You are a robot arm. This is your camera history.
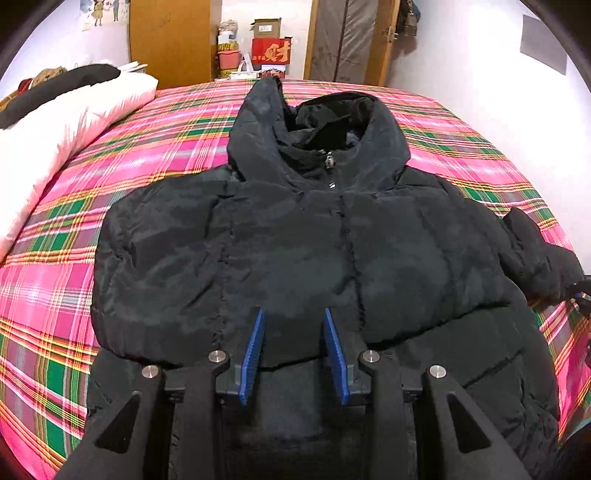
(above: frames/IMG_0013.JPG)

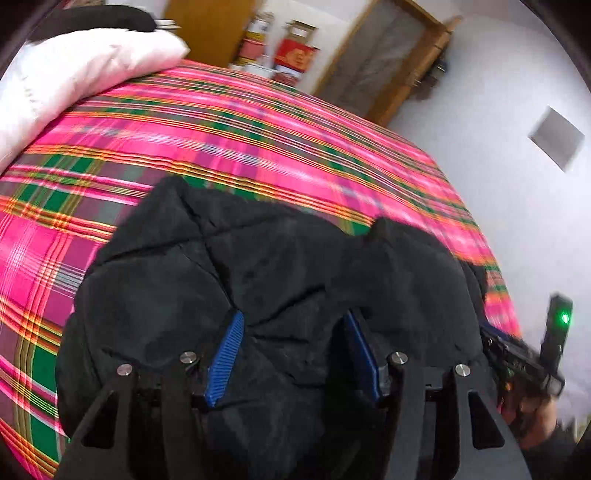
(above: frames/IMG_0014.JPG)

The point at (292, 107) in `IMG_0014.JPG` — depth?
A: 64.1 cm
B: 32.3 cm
A
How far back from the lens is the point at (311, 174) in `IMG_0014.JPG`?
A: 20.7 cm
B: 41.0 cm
B
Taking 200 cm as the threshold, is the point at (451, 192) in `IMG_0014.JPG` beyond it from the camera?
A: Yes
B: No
B
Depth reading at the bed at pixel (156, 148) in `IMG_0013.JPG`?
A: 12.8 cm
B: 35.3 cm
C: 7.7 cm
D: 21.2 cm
B
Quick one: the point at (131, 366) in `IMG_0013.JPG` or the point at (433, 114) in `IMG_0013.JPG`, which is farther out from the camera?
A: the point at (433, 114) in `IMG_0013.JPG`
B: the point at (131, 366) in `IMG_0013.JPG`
A
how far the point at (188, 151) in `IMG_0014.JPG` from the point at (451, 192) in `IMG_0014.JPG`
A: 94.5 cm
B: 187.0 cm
A
